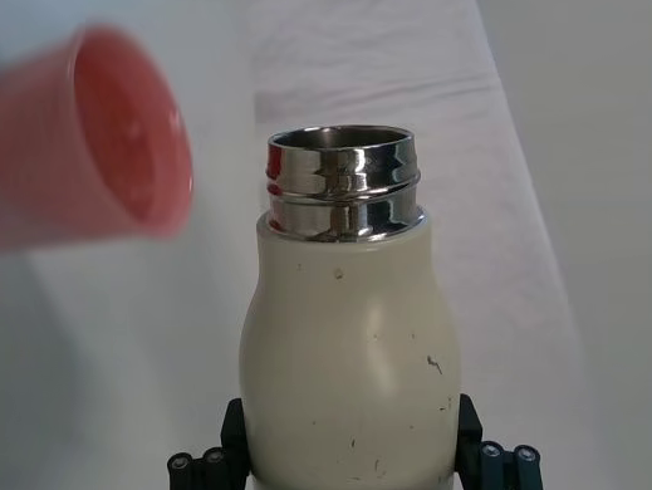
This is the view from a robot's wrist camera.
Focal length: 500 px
Camera distance of the spot at (200, 363)? Approximately 34.2 centimetres
In this picture, how far from the camera is the thermos @ (346, 371)? Approximately 13.1 centimetres
If you measured from the camera, how much farther would the spot at (346, 69) be than the spot at (243, 282)? Approximately 21.8 centimetres
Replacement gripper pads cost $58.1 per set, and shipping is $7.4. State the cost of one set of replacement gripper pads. One set of replacement gripper pads costs $58.1.
Are the camera and the spot at (304, 210) more than 30 centimetres apart? No
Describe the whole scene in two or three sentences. A cream-colored bottle with a shiny metal neck and an open top stands between two black gripper fingers, its surface marked with small chips and scratches. To the left, a pink cup-shaped object lies tilted with its opening facing right. The background is pale, with a strip of light, wrinkled fabric behind the bottle.
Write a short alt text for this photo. Gripper around an open cream bottle near a pink cup
